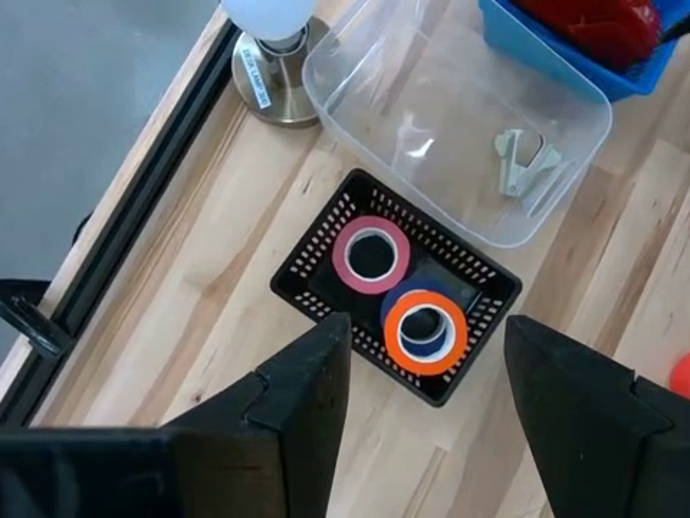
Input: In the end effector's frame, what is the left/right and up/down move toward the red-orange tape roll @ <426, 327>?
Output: Move the gripper 1.8 cm to the right and 11.3 cm down.
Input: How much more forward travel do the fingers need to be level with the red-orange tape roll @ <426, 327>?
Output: Estimated 22.4 cm.
